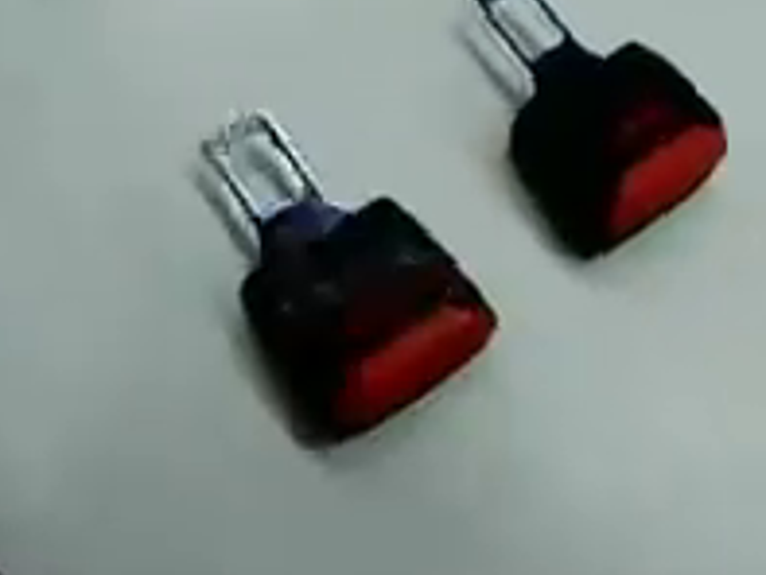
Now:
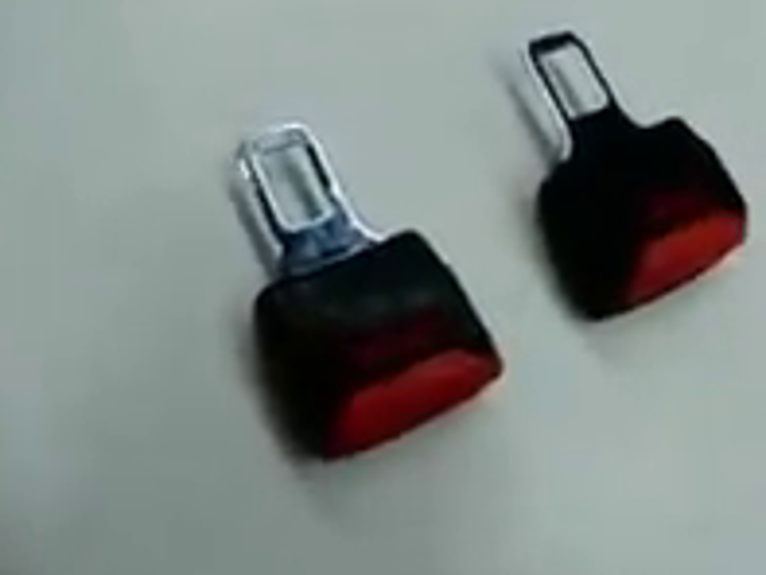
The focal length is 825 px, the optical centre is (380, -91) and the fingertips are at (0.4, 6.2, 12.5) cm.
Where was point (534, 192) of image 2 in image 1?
[504, 138]
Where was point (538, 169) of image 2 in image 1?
[504, 114]
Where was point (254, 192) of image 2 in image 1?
[224, 182]
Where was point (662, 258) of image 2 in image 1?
[642, 186]
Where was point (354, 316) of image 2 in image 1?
[341, 290]
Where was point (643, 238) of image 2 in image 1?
[620, 169]
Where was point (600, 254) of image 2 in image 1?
[579, 191]
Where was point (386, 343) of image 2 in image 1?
[378, 313]
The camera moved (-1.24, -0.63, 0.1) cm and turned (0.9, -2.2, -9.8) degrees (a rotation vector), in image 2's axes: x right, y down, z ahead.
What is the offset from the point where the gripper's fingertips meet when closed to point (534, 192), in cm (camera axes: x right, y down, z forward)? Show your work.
Same point in image 1: (504, 138)
Lens distortion: too large to triangulate
Depth: about 22.9 cm
Right of the camera: about 4.5 cm
Down from the camera: about 8.3 cm
Offset = (right, down, depth) - fingertips = (4.5, 8.3, 22.9) - (0.4, 6.2, 12.5) = (4.1, 2.1, 10.4) cm
Would closing now pinch that exact spot? no
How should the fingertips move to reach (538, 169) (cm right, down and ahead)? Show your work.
Same point in image 1: (504, 114)
Lens distortion: too large to triangulate
Depth: about 23.5 cm
Right of the camera: about 4.7 cm
Down from the camera: about 7.8 cm
Offset = (right, down, depth) - fingertips = (4.7, 7.8, 23.5) - (0.4, 6.2, 12.5) = (4.3, 1.6, 11.0) cm
Would closing now pinch that exact spot? no
